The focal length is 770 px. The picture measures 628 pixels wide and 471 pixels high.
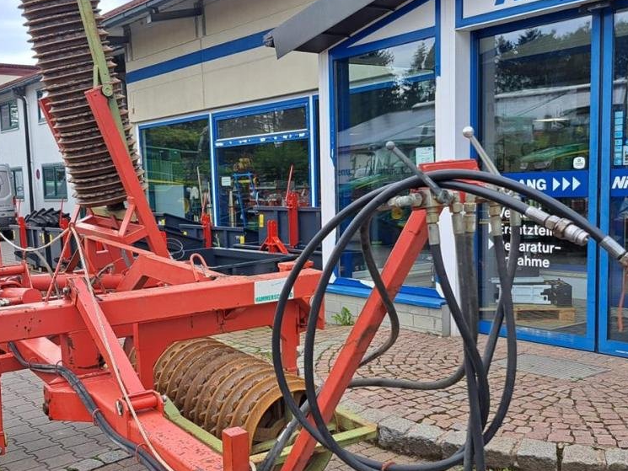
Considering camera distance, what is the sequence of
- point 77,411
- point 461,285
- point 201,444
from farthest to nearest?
point 77,411 > point 201,444 > point 461,285

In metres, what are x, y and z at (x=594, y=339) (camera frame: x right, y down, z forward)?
(2.19, 0.82, 6.14)

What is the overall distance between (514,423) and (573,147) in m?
2.57

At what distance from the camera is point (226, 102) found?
12.4 metres

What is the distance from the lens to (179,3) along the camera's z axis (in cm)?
1252

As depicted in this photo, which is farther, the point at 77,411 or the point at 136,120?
the point at 136,120

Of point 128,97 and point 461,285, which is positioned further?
point 128,97

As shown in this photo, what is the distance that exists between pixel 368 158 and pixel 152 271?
11.5ft

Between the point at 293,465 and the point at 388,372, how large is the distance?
11.3ft

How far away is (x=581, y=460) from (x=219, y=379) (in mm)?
1980

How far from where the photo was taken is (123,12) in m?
13.1

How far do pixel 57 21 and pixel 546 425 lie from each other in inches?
180

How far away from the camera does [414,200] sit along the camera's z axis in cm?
192

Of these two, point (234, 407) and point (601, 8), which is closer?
point (234, 407)

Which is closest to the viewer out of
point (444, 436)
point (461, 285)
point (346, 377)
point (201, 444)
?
point (461, 285)

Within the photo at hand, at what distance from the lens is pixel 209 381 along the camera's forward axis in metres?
3.84

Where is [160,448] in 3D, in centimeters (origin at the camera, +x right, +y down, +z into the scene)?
(-55, 76, 268)

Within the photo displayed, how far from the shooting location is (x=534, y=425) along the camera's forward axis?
15.1ft

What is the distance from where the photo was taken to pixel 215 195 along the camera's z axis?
43.4 ft

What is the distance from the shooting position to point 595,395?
511 cm

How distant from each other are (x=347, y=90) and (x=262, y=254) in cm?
191

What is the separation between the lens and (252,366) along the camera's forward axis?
3.76 meters

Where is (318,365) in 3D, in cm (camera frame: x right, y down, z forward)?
(3, 105, 618)
